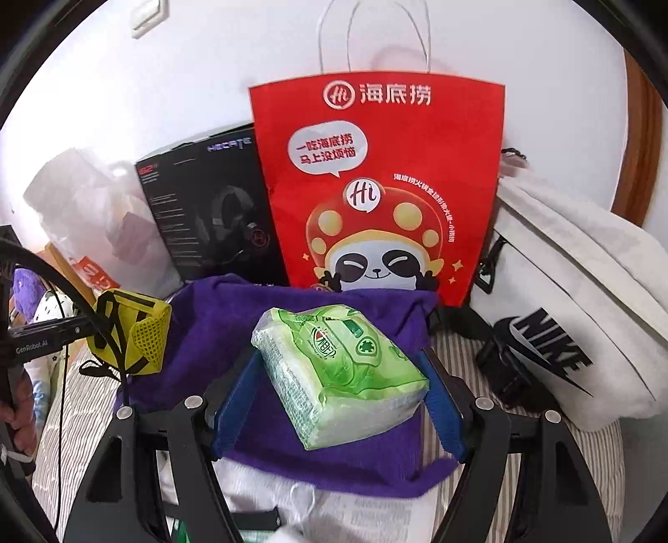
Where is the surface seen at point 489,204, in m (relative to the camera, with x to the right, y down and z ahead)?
(0.142, -0.076, 0.204)

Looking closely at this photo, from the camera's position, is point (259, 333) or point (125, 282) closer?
point (259, 333)

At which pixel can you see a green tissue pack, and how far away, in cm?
[338, 372], 9.0 cm

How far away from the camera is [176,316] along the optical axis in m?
0.310

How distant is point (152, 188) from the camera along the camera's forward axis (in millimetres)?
266

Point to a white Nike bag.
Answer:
(576,301)

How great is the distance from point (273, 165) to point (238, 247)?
0.129 m

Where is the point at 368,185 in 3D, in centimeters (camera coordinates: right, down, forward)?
(2.8, -9.2, 22.6)

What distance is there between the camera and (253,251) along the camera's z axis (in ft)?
1.037

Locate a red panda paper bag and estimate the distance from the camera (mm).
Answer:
[376, 188], 226 mm

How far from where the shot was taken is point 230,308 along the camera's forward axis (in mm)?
331

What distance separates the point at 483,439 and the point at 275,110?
0.261 meters

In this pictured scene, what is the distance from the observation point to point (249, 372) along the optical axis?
9.2 cm

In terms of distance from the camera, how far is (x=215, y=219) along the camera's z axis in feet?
0.956

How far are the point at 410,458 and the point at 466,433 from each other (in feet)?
0.461

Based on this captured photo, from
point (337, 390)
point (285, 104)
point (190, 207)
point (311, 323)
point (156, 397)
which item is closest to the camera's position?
point (337, 390)

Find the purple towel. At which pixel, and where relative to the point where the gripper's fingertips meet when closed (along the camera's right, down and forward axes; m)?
(209, 326), offset (-0.181, 0.022, 0.194)

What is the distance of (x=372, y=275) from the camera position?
28.7 cm

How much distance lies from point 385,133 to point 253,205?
0.163 meters

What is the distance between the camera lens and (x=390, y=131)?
0.189m

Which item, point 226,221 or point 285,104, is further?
point 226,221
